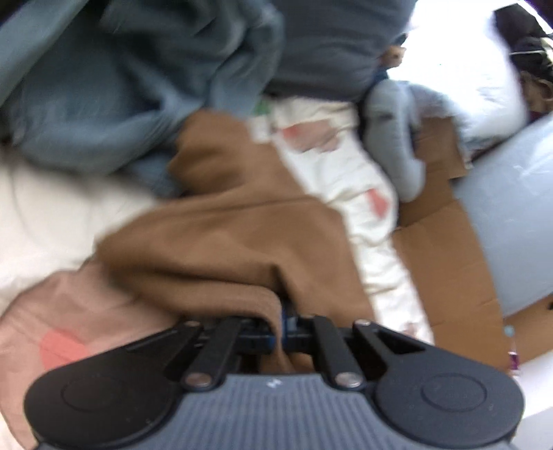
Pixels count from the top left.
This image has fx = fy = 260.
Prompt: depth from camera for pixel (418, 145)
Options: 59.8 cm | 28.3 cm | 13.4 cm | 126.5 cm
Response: 59.8 cm

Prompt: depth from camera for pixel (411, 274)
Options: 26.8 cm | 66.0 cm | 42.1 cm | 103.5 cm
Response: 66.0 cm

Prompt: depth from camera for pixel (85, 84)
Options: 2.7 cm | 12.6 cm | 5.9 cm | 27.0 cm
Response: 12.6 cm

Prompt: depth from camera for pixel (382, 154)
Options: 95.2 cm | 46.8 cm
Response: 46.8 cm

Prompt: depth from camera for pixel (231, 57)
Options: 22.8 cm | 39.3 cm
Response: 22.8 cm

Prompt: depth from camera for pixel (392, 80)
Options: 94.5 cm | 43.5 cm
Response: 43.5 cm

